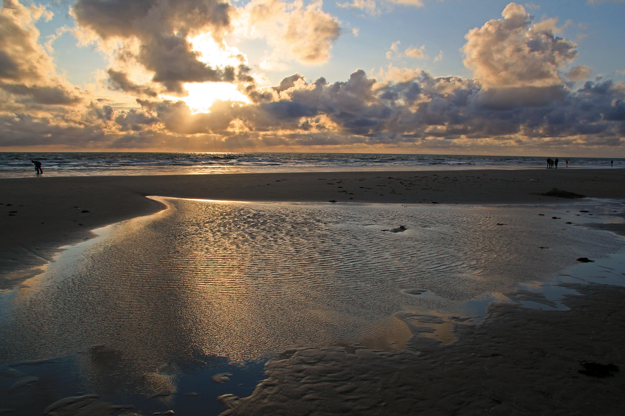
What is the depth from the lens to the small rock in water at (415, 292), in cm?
520.3
